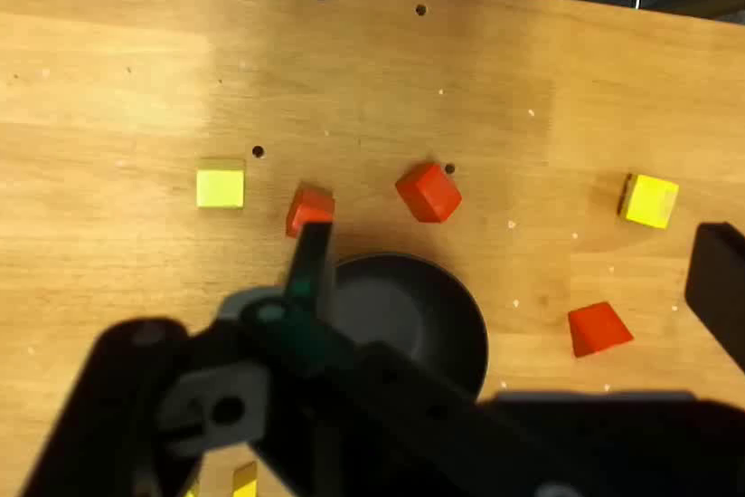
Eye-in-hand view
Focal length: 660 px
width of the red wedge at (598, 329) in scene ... 47 millimeters.
